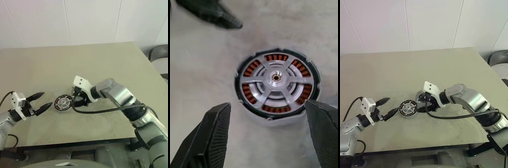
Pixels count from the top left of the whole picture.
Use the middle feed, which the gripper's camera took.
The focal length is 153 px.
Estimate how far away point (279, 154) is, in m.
0.156
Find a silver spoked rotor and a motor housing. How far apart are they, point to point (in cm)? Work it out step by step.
Silver spoked rotor: at (276, 77), depth ≈ 17.7 cm
Motor housing: at (311, 90), depth ≈ 16.2 cm
Gap in the image plane ≈ 3.9 cm
Depth gap = 17.7 − 16.2 = 1.5 cm
Straight-line distance = √(gap in the image plane² + depth gap²) = √(3.9² + 1.5²) = 4.2 cm
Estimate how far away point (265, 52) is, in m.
0.191
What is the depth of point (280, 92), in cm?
16.7
